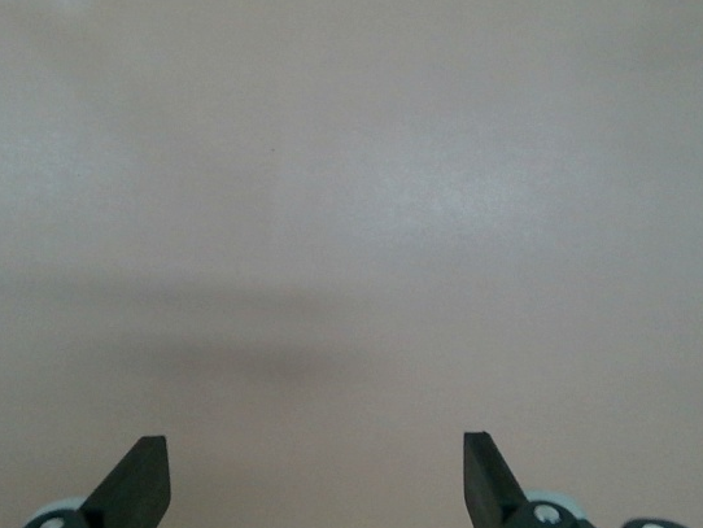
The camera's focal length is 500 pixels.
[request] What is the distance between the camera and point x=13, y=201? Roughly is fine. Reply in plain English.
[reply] Somewhere near 62 cm.
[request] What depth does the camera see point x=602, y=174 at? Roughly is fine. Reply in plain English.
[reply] Somewhere near 61 cm.
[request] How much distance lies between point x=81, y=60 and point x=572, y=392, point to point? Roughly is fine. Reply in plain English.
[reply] About 74 cm.
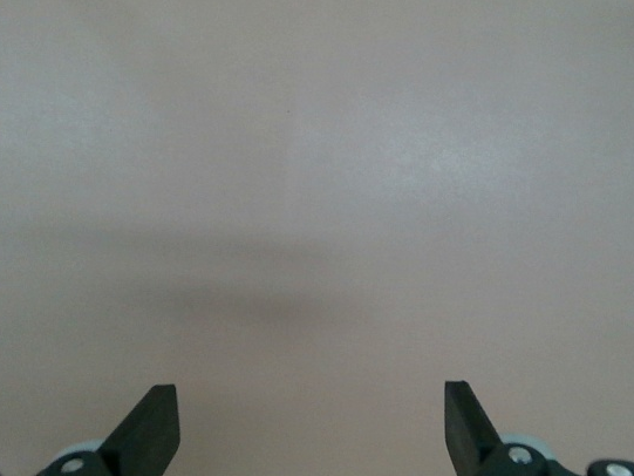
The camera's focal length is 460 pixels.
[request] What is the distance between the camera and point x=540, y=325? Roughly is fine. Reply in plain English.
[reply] Somewhere near 60 cm.
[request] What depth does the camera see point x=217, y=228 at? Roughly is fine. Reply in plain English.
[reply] Somewhere near 63 cm.
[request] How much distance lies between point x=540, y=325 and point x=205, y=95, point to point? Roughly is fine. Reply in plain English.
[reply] About 55 cm.
